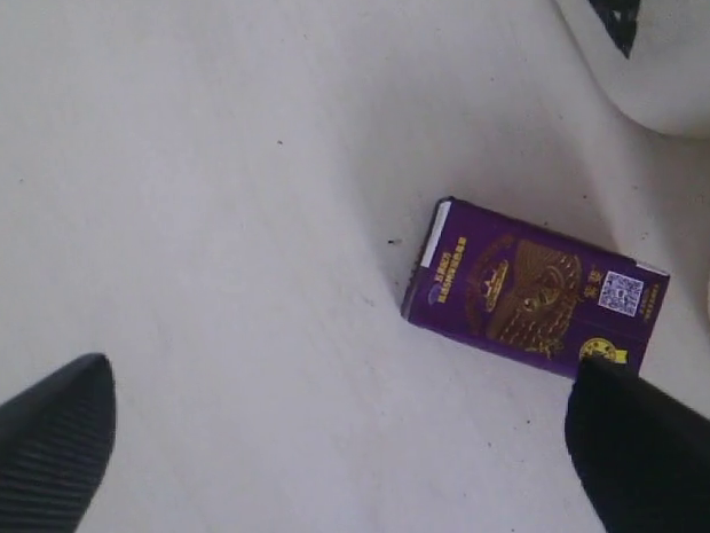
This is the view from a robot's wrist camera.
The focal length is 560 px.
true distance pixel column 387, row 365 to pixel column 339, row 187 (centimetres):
7.7
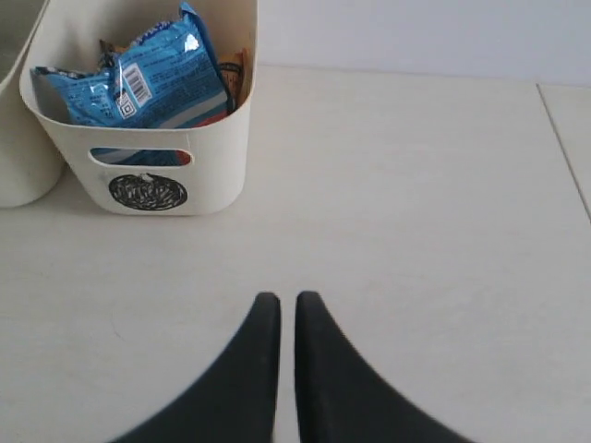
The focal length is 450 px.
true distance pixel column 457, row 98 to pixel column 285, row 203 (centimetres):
26.8
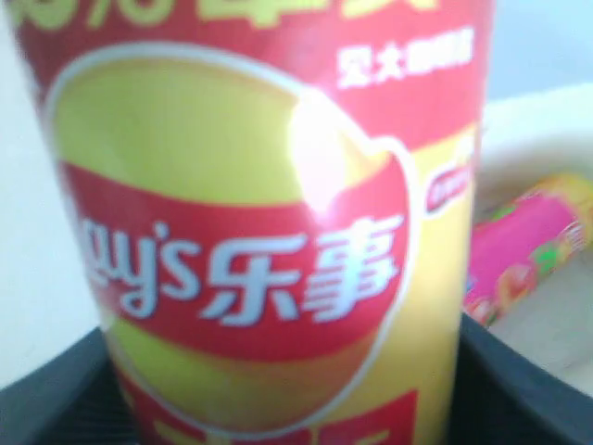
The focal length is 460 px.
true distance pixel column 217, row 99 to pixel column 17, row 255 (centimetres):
36.7
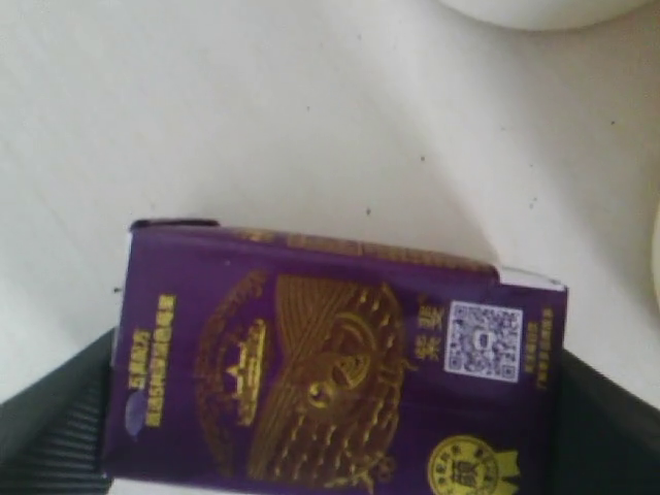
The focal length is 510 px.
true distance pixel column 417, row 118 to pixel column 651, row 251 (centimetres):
6.7
